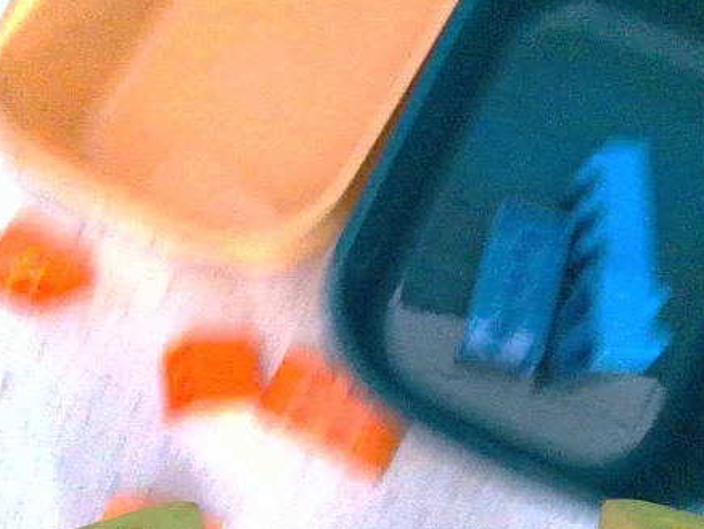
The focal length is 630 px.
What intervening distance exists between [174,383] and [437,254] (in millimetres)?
129

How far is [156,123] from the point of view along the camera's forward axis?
1.051 feet

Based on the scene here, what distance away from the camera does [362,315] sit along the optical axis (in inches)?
10.35

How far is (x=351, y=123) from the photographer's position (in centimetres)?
31.0

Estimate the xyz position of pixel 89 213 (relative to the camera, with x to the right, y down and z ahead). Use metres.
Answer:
(-0.127, -0.025, 0.314)

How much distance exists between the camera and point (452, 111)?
0.286 m

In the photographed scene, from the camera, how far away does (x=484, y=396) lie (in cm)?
27.0

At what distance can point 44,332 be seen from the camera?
0.980ft

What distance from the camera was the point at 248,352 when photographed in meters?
0.273

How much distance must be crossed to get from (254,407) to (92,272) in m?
0.102

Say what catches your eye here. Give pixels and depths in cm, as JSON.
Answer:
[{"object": "empty-looking orange plastic tub", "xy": [195, 84], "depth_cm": 32.5}]

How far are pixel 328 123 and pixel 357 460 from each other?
16.0 centimetres

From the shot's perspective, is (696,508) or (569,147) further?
(569,147)

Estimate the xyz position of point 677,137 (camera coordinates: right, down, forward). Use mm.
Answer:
(156, -61, 295)

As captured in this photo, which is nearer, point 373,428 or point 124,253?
point 373,428

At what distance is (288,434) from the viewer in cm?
27.4

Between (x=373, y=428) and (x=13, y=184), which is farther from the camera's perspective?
(x=13, y=184)

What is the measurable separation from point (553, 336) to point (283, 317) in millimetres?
120
